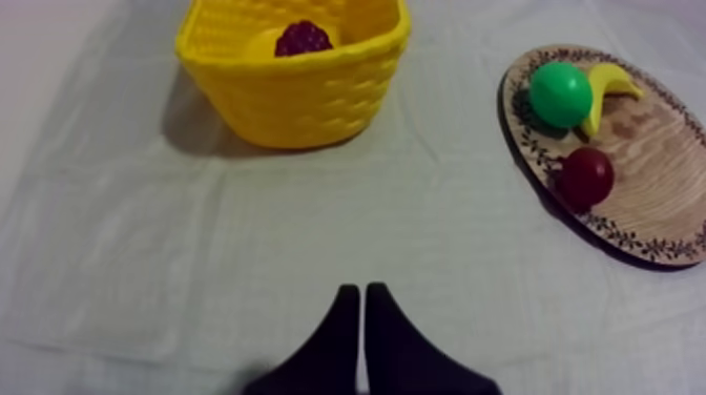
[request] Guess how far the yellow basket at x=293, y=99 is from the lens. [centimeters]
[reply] About 29.2 cm
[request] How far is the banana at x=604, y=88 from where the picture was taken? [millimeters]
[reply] About 380 mm
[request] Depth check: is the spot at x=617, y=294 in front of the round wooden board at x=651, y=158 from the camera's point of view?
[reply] Yes
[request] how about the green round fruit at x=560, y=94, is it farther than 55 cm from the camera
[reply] No
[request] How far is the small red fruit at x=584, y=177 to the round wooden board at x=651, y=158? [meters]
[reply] About 0.157 m
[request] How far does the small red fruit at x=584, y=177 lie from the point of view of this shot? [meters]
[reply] About 0.294 m
